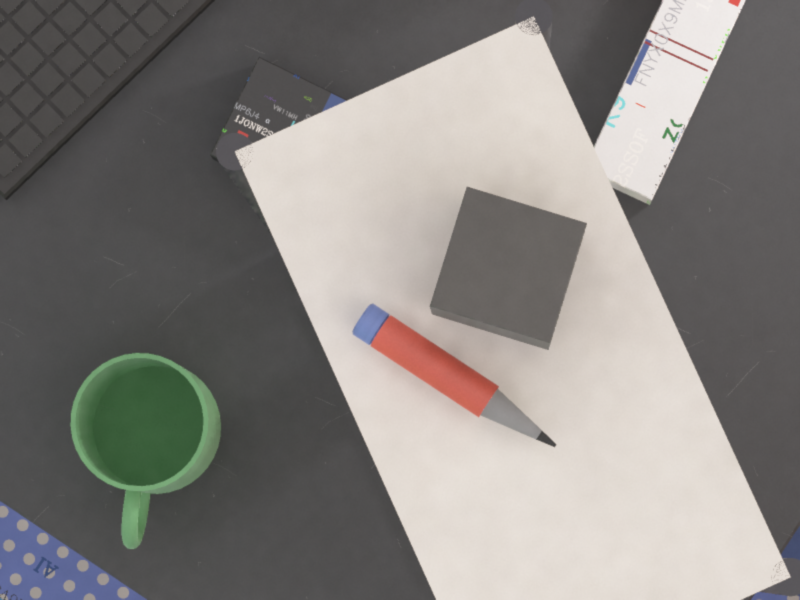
depth reading for the cube at [507, 268] (m) ... 1.7
Distance (the cube at [507, 268], the mug at [144, 431]) (m) ... 0.7
the mug at [144, 431] depth value (m) ... 2.4
depth to the spot at pixel [609, 169] (m) ... 2.3
the spot at pixel [615, 149] camera distance (m) ... 2.3
the marker at [442, 371] depth (m) ... 1.7
est. distance the spot at pixel [186, 293] to the marker at [442, 371] (m) ... 0.7
further back: the spot at pixel [186, 293] or the spot at pixel [682, 557] ... spot at pixel [186, 293]
